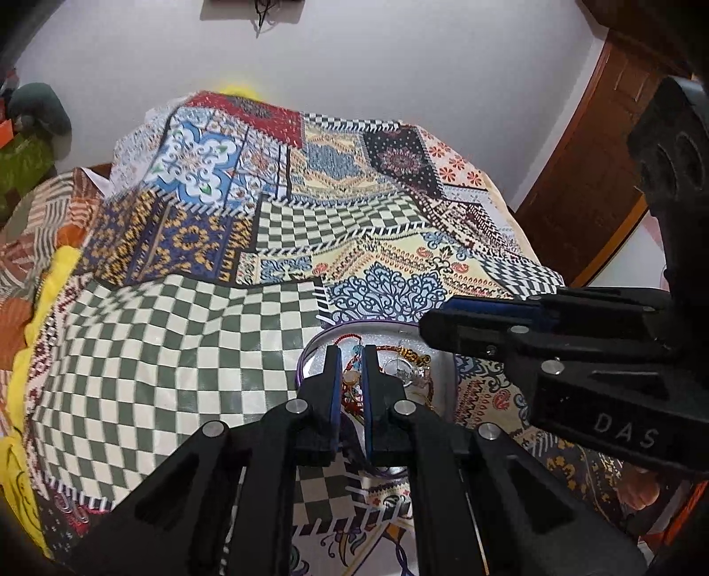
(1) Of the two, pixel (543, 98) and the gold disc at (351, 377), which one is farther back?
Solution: Pixel (543, 98).
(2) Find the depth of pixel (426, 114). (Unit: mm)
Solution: ~1195 mm.
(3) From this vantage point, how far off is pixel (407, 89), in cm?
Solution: ~105.8 cm.
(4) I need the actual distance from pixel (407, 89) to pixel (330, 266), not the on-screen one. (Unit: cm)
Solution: ~126.7 cm.
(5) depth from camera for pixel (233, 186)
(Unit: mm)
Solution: ~311 mm.
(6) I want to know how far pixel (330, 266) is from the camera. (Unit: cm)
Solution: ~24.8 cm.
